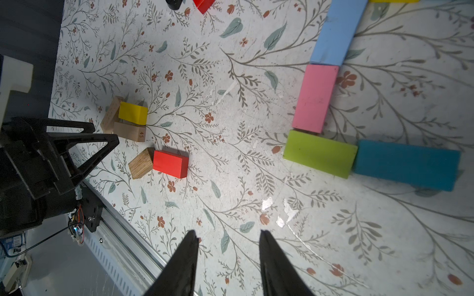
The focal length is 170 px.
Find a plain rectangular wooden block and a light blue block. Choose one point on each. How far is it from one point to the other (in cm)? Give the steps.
Plain rectangular wooden block: at (423, 167), depth ≈ 13.1 cm
Light blue block: at (346, 10), depth ≈ 15.1 cm
Difference in the image plane ≈ 13.9 cm
Depth difference = 15.1 - 13.1 = 2.0 cm
Total distance = √(difference in the image plane² + depth difference²) = √(13.9² + 2.0²) = 14.0 cm
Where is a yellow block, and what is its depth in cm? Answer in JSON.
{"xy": [134, 113], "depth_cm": 29.0}
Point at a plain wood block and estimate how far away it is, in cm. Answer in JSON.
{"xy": [320, 74], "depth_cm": 16.2}
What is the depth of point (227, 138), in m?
0.224
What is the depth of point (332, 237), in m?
0.170
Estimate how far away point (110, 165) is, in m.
0.350
